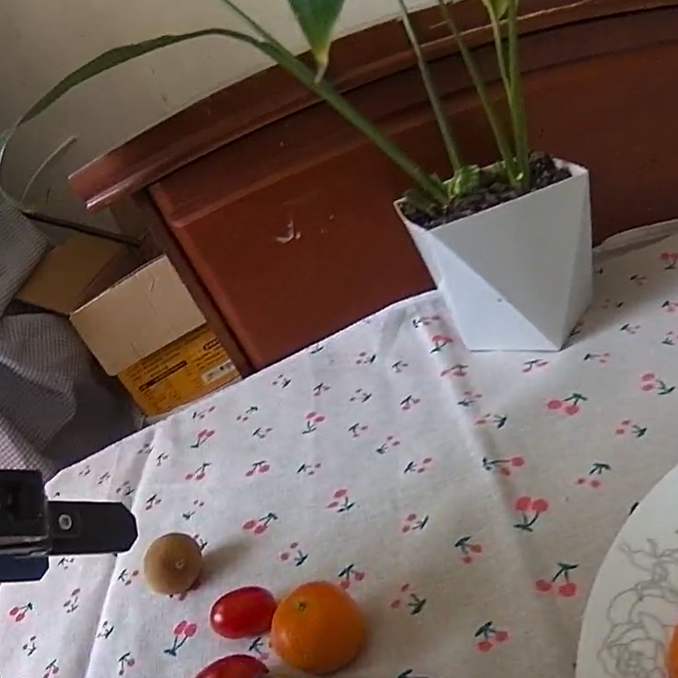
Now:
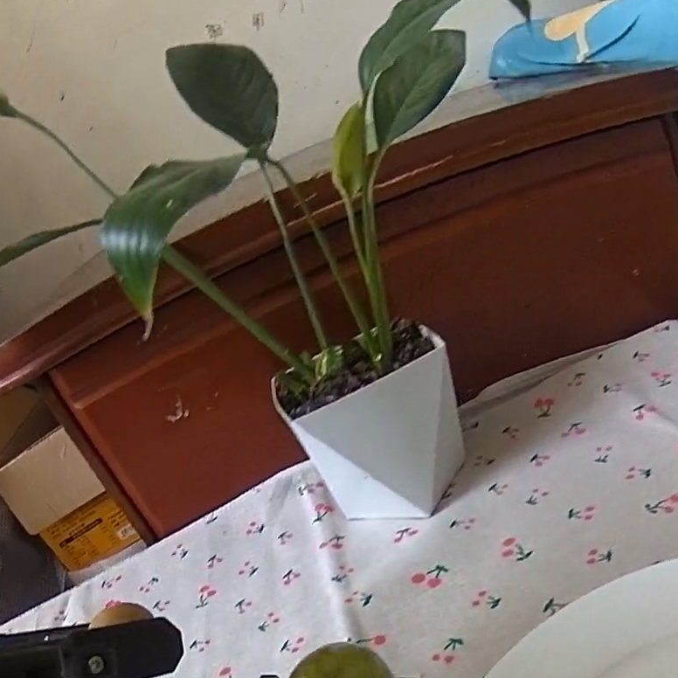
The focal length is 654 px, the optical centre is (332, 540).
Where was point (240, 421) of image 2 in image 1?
[355, 247]
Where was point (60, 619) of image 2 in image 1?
[145, 451]
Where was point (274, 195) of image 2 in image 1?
[408, 16]
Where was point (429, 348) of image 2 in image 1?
[567, 175]
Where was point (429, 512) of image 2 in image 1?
[559, 345]
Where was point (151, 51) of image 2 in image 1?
out of view
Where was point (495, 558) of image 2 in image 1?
[636, 391]
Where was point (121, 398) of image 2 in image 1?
[227, 217]
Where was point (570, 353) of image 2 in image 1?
out of view
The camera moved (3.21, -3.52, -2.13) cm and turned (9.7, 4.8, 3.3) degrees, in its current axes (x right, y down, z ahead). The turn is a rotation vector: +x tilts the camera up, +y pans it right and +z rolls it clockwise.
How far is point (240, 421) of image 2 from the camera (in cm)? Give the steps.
Match in image 1: (355, 247)
Lens distortion: too large to triangulate
Depth by eye ≈ 40.4 cm
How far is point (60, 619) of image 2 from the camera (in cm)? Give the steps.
Match in image 1: (145, 451)
Lens distortion: too large to triangulate
Depth by eye ≈ 42.1 cm
